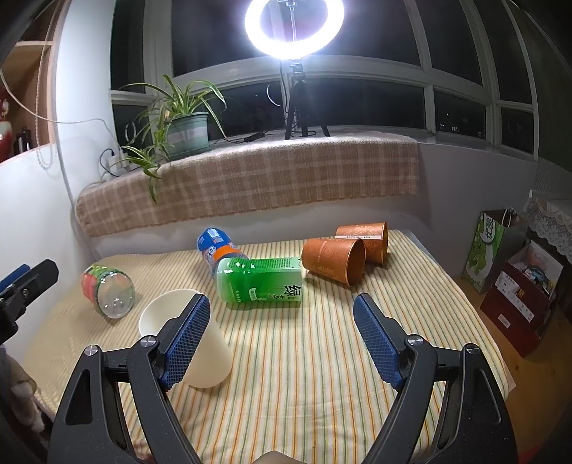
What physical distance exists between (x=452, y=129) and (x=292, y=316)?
1.582m

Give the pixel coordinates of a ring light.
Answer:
(294,25)

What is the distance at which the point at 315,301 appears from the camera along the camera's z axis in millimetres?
303

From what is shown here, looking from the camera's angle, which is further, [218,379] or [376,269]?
[376,269]

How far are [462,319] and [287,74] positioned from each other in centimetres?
119.6

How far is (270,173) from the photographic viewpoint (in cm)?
42.9

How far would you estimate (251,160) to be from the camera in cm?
41.6

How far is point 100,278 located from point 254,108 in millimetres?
1096

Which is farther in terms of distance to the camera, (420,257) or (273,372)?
(420,257)

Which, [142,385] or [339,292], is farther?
[339,292]

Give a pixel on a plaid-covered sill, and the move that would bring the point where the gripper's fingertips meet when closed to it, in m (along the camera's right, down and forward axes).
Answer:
(250, 182), offset (-0.066, -0.149, 0.308)

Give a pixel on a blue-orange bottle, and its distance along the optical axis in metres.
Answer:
[216, 250], 0.338 metres

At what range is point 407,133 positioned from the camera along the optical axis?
105.8cm

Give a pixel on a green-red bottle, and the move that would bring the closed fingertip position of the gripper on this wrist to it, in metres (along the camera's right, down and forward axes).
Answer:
(107, 291), offset (-0.282, 0.051, 0.134)

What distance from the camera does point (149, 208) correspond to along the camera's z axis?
0.457 metres

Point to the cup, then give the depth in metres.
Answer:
(211, 351), 0.182 metres

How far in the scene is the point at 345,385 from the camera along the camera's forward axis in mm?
183

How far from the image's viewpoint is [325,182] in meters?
0.443

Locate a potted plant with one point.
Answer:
(182, 131)

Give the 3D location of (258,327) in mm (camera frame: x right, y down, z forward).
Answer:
(-31, 118, 271)

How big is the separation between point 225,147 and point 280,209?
234 mm

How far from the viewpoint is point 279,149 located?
409 mm

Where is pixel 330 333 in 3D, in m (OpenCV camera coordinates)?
(0.060, 0.119, 0.248)
